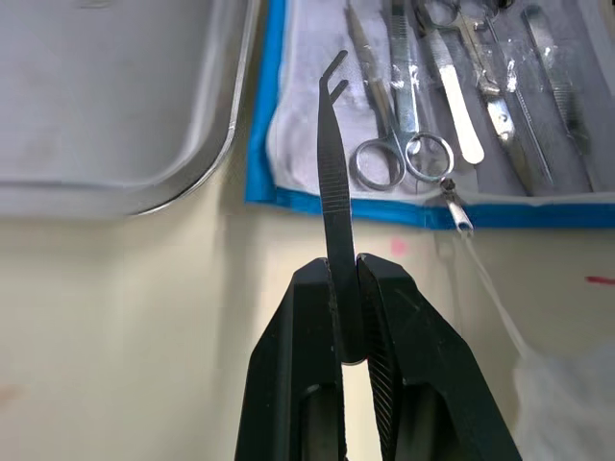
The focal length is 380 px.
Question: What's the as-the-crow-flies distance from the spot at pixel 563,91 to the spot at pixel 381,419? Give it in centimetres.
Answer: About 19.7 centimetres

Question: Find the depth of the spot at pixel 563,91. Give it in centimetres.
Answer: About 18.9 centimetres

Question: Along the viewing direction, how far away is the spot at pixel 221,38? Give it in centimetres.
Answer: About 20.6 centimetres

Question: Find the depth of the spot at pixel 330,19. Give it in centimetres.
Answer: About 20.7 centimetres

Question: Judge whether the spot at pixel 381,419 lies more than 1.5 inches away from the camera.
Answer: Yes

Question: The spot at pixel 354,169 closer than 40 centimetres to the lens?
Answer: Yes

